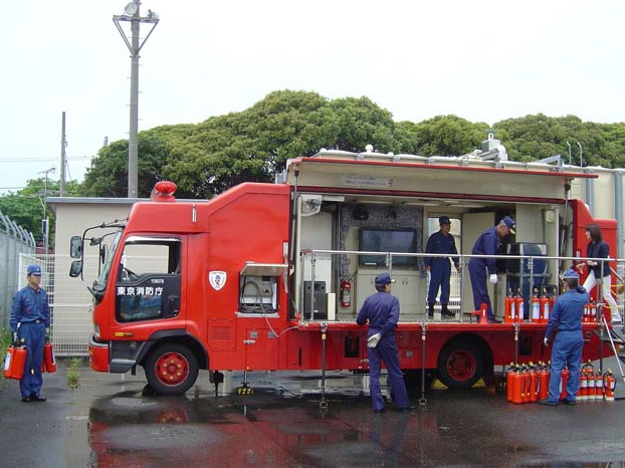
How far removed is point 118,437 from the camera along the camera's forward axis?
8922mm

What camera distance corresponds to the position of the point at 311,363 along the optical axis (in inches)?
472

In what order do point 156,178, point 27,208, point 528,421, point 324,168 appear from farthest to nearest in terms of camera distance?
point 27,208
point 156,178
point 324,168
point 528,421

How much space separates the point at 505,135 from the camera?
133ft

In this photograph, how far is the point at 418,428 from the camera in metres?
9.79

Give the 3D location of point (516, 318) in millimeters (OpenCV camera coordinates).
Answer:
(3218, 1336, 12433)

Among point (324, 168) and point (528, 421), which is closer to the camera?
point (528, 421)

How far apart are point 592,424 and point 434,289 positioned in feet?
13.0

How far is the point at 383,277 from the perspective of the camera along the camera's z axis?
36.3ft

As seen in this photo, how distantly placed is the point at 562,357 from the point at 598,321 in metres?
1.73

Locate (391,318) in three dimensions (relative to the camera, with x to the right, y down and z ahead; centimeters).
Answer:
(108, 116, 1078)

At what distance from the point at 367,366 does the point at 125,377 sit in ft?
15.1

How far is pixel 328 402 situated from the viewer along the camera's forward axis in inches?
464

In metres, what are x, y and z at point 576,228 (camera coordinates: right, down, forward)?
(4.54, -0.10, 13.61)

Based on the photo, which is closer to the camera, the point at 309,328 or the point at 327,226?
the point at 309,328

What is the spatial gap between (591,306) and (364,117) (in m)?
22.0

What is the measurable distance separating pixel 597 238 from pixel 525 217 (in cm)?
129

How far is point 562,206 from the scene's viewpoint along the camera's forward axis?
44.6ft

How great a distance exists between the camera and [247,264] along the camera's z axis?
11.8 metres

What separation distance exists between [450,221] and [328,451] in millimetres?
7047

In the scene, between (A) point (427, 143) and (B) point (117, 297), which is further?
(A) point (427, 143)

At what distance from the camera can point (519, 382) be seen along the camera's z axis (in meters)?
11.6

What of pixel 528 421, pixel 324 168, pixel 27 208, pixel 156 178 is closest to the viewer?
pixel 528 421
